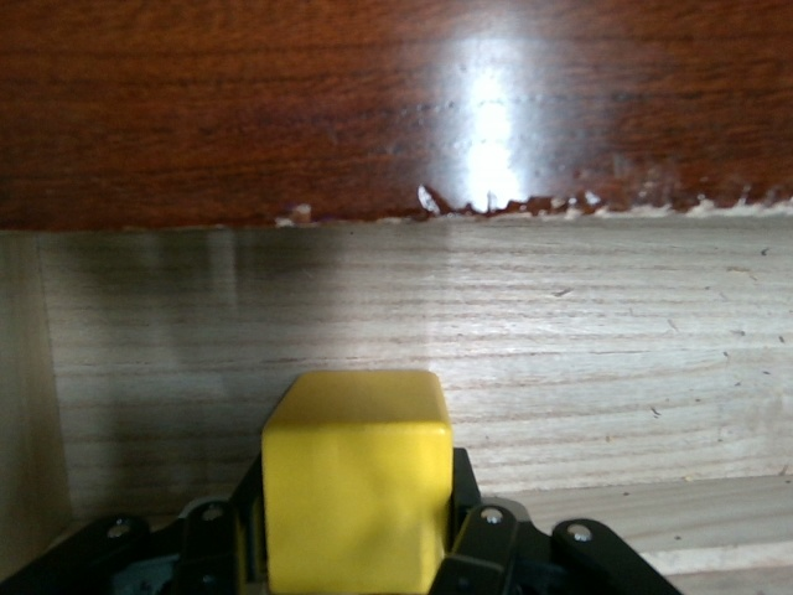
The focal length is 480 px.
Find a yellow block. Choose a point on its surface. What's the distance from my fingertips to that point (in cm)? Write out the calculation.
Where the fingertips would meet: at (368, 474), depth: about 16.4 cm
Yellow block: at (356, 443), depth: about 12.5 cm
Ahead = object depth - fingertip depth = 12.5 - 16.4 = -3.9 cm
Right of the fingertips: about 0.0 cm
Down from the fingertips: about -2.2 cm
Straight-line distance = sqrt(ahead^2 + right^2 + down^2) = sqrt((-3.9)^2 + 0.0^2 + (-2.2)^2) = 4.5 cm
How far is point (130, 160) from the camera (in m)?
0.077
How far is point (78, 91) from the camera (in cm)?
7.5
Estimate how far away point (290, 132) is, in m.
0.079
